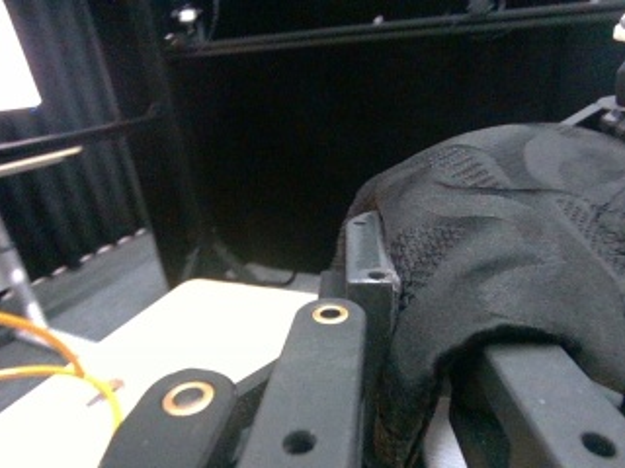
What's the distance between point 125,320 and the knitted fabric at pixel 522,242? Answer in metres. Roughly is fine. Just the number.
2.0
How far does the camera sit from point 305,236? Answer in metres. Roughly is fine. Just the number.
1.5
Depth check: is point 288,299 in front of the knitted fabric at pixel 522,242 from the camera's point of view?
no
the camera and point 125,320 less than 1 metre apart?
no
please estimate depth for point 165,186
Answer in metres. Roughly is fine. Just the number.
1.6
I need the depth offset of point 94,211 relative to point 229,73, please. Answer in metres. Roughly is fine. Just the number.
1.0
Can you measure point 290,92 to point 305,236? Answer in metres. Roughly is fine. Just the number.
0.5
